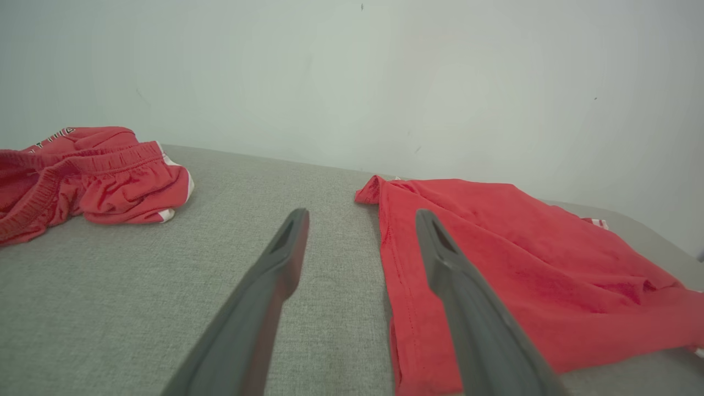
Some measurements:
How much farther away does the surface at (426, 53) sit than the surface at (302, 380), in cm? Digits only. 36.6
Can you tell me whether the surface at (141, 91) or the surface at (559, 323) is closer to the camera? surface at (559, 323)
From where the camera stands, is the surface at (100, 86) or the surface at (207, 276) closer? surface at (207, 276)
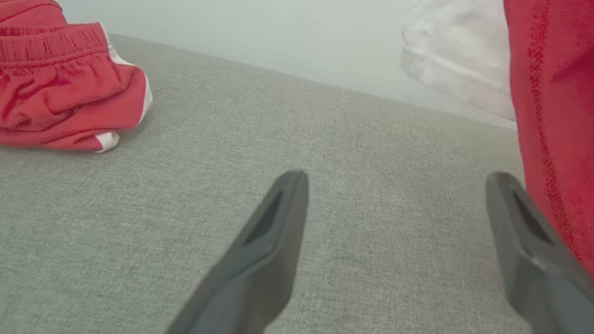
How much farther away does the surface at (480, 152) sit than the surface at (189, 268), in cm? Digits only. 14.0
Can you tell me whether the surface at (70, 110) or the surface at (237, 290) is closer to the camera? surface at (237, 290)
